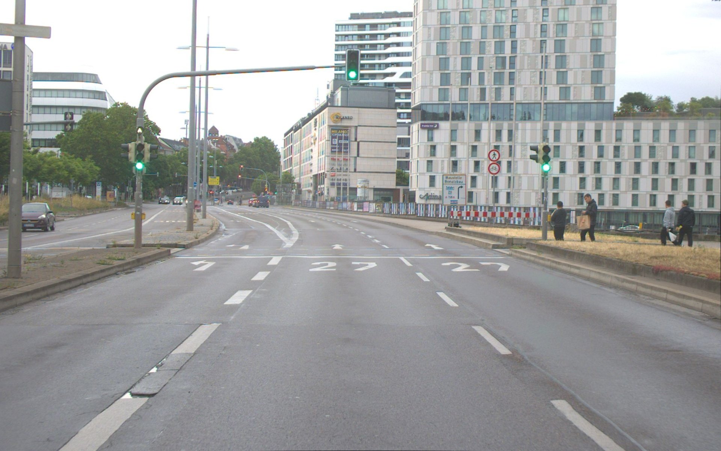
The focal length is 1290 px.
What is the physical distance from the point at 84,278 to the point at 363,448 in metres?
15.7

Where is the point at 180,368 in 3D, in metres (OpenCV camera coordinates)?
(-1.68, 1.39, 12.19)

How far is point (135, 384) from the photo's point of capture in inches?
441

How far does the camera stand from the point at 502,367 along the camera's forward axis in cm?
1241

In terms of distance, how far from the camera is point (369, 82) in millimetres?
38890

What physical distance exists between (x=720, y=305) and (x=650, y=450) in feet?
31.8

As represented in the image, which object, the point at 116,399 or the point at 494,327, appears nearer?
the point at 116,399

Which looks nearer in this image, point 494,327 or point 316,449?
point 316,449

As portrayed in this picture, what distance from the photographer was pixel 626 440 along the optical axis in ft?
27.9

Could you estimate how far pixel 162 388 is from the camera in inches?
427

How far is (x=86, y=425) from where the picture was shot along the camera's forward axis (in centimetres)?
912

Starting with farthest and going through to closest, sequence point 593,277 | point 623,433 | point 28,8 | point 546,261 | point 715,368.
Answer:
point 546,261
point 593,277
point 28,8
point 715,368
point 623,433

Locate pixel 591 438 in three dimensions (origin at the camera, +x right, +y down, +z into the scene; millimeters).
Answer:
(1584, 1461, 8727)

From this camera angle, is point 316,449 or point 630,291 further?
point 630,291

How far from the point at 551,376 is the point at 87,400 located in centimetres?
414

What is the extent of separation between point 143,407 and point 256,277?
16699 millimetres

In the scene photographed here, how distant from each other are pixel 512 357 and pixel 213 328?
4472mm

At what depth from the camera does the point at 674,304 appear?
63.7 ft

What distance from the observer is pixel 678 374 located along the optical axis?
38.9ft

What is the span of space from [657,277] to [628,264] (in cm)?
261

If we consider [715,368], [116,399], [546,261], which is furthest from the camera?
[546,261]

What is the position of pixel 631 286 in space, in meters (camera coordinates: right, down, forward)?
(4.87, 1.16, 22.91)

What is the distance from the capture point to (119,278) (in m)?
26.3
